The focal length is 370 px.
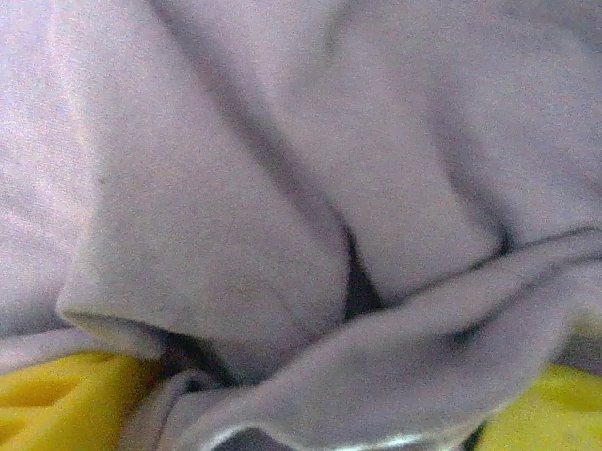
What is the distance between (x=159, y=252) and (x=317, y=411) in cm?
4.4

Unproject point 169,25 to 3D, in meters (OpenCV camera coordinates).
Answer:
(-0.030, -0.047, 0.085)

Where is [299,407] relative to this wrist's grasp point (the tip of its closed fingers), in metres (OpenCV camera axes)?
(-0.001, -0.003, -0.032)

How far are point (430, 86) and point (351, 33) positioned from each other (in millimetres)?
20

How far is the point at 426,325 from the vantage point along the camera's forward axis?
0.223 ft

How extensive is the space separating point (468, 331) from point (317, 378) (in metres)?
0.031

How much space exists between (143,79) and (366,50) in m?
0.049

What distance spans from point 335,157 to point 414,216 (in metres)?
0.022

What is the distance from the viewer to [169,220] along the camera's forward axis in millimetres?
78

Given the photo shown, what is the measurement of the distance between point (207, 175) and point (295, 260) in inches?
1.05

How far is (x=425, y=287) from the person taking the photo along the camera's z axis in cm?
8.3

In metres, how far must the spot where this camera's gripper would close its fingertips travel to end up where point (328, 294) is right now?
0.022

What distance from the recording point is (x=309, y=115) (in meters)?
0.081

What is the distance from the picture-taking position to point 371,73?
0.080 metres

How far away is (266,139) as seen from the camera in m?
0.084

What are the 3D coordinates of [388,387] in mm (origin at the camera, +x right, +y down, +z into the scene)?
(16, 29, 65)

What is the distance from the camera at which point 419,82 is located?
0.079 metres

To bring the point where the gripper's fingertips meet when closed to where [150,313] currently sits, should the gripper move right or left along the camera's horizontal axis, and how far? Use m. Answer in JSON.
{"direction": "left", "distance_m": 0.033}

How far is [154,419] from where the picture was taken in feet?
0.228

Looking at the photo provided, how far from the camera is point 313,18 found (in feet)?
0.255

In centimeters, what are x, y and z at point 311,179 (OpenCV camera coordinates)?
(0.3, -1.0, 8.3)

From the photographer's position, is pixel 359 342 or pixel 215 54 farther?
pixel 215 54
